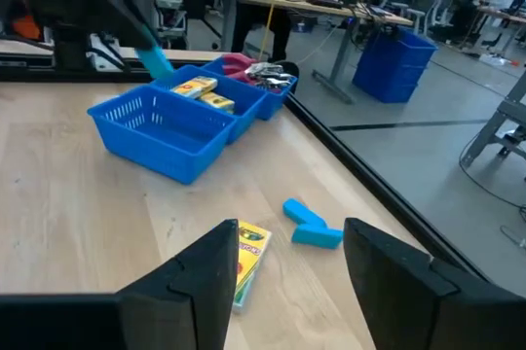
### how far forward must the claw go to be level with the blue eraser seen at (296, 212)
(Unit: centimeters)
23.8 centimetres

### please estimate depth for the yellow crayon box seen at (202, 84)
(Unit: centimeters)
50.1 centimetres

### Relative to the gripper, how far over to the left or right is the yellow crayon box seen at (202, 84)? (Unit: centimeters)
10.6 centimetres to the left

### What's the image-vertical offset of the yellow crayon box seen at (202, 84) from the gripper's line in the wrist camera? (Unit: centimeters)
1.8 centimetres up

### In which lateral direction, left or right, does the blue eraser seen at (296, 212) sit relative to the gripper?
Right

